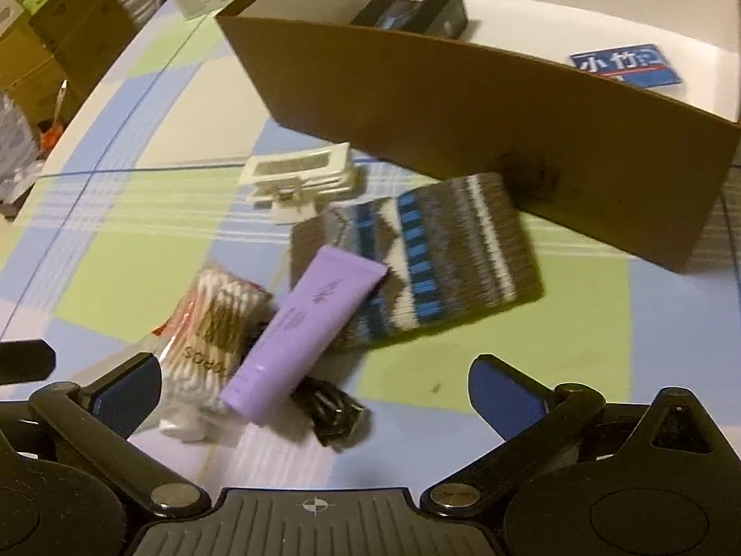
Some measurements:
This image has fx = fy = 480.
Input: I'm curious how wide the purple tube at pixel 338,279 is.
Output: 33 mm
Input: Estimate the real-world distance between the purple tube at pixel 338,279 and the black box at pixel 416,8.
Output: 253 mm
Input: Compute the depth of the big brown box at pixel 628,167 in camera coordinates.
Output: 188 mm
